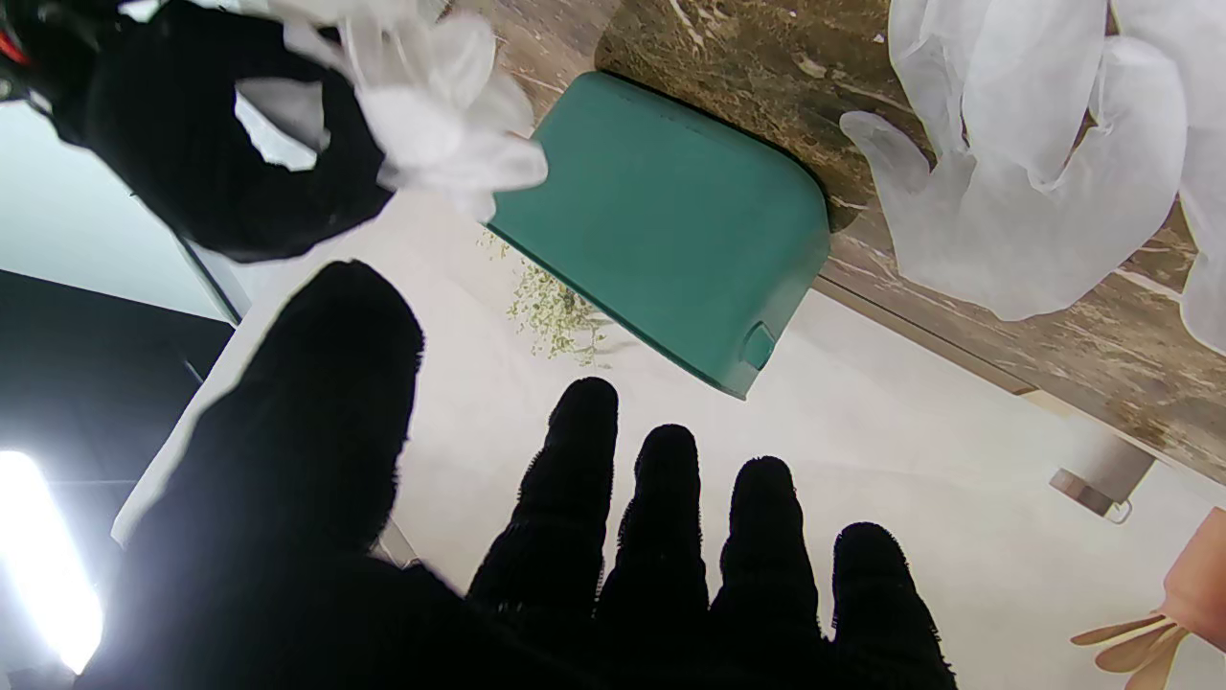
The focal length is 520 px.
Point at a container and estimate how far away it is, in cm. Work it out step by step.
Position in the image: (661, 219)
Endpoints: (609, 315), (726, 124)
Apparent span = sqrt((726 - 609)^2 + (315 - 124)^2) = 224 px
Physical span ≈ 14.6 cm
Distance = focal length * physical span / apparent span = 520 * 14.6 / 224 = 33.9 cm
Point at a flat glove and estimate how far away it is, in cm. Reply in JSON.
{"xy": [1024, 182], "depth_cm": 18.6}
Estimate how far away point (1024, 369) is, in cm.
42.5
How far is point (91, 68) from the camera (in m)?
0.191
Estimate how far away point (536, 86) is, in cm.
52.5
